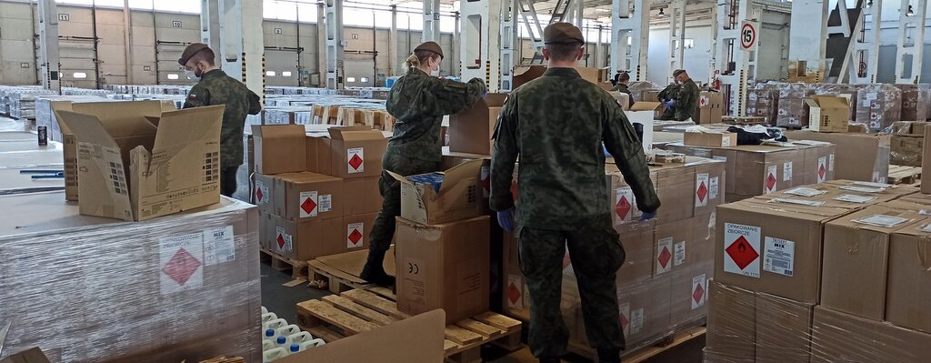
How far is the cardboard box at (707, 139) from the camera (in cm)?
505.1
